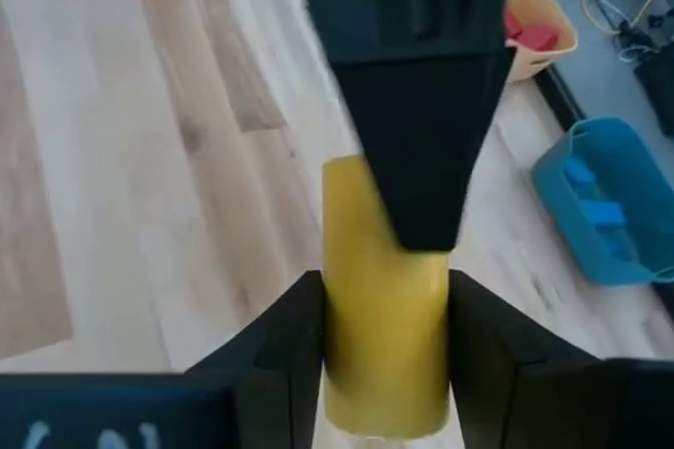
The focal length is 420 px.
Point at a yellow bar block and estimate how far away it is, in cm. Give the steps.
Position in the image: (386, 282)
Opposite edges: (328, 297), (446, 297)
Apparent size = 446 - 328 = 118 px
Real size ≈ 2.6 cm
Depth = focal length · real size / apparent size = 420 · 2.6 / 118 = 9.3 cm
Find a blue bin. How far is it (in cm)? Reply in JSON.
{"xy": [643, 251], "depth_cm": 41.4}
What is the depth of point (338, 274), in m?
0.09
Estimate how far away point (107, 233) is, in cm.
25.8
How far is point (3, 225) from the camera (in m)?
0.24
